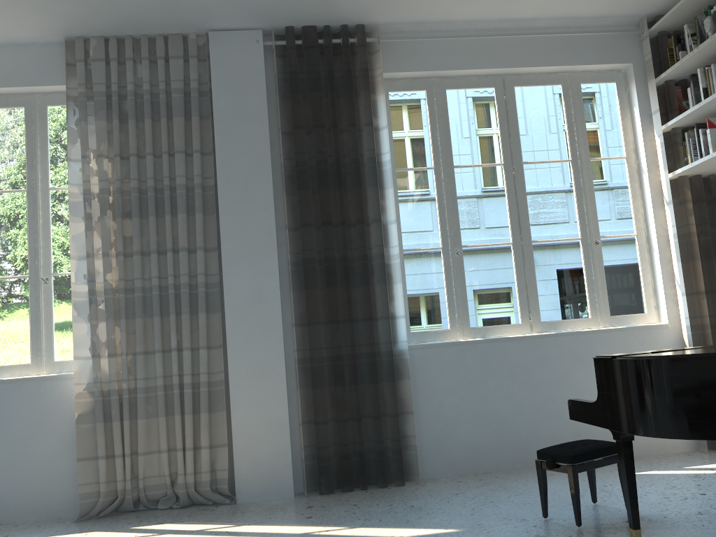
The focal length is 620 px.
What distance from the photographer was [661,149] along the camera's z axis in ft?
15.0

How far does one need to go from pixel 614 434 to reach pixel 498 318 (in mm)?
1966

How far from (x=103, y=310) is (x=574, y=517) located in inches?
123

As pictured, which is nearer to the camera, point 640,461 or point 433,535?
point 433,535

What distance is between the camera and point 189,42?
14.3 feet

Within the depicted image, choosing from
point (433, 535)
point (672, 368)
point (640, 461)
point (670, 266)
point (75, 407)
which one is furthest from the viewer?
point (670, 266)

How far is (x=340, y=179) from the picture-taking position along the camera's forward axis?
4301mm

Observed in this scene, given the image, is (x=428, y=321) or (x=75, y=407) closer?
(x=75, y=407)

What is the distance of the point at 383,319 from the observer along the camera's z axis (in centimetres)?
421

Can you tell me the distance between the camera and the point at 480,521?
3173mm

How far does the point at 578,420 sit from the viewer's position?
281cm

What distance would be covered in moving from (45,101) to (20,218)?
33.9 inches

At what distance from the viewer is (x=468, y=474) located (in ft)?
14.0

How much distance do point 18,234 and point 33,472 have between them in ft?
5.25

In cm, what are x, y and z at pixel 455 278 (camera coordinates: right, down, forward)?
(71, 2, 452)

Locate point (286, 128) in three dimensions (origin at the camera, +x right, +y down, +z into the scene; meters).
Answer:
(-0.51, -1.06, 4.43)

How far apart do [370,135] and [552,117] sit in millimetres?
1477

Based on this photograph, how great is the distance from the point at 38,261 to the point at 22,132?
36.7 inches

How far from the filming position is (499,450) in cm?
431

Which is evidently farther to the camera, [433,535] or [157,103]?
[157,103]

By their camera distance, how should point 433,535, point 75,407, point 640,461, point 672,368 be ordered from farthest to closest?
1. point 640,461
2. point 75,407
3. point 433,535
4. point 672,368

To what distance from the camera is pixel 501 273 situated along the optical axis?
4.57 metres

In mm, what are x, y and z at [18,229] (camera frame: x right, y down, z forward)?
(-2349, -323, 4290)
